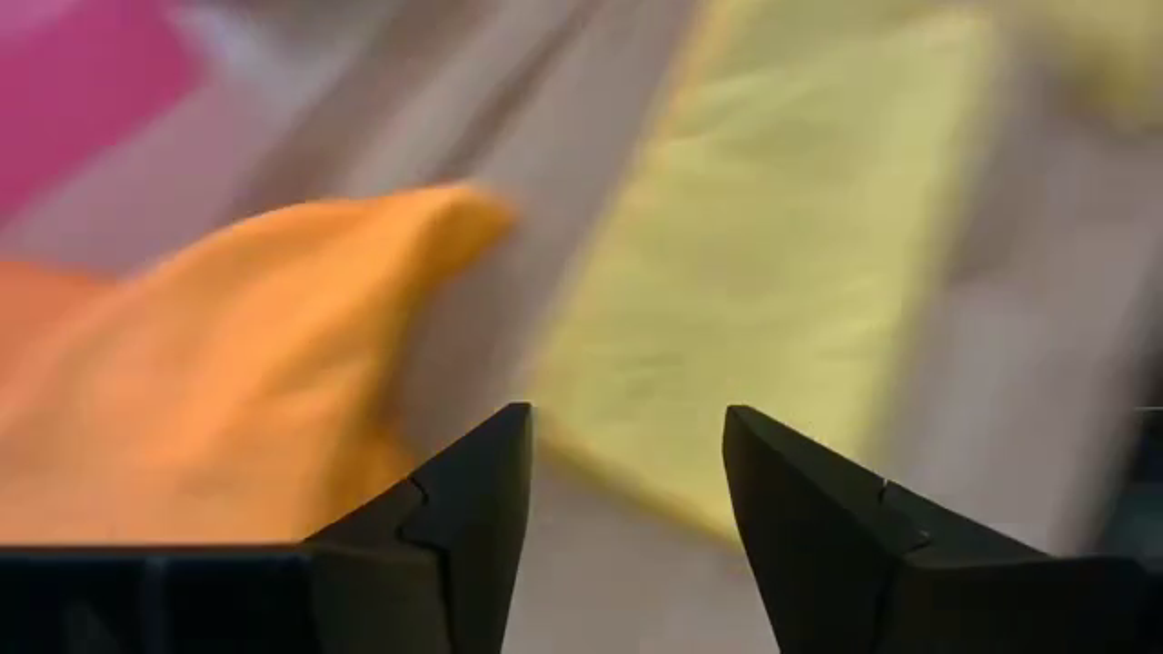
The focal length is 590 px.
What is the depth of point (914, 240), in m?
0.296
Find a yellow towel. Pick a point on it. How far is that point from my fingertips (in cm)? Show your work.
Where the fingertips would meet: pixel (640, 435), depth ≈ 11.0 cm
Yellow towel: pixel (756, 271), depth ≈ 28.8 cm
Ahead = object depth - fingertip depth = 28.8 - 11.0 = 17.8 cm
Right of the fingertips ≈ 7.4 cm
Down from the fingertips ≈ -4.9 cm
Distance = √(ahead² + right² + down²) = √(17.8² + 7.4² + (-4.9)²) = 19.9 cm
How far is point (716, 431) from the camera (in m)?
0.271
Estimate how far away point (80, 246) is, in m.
0.268
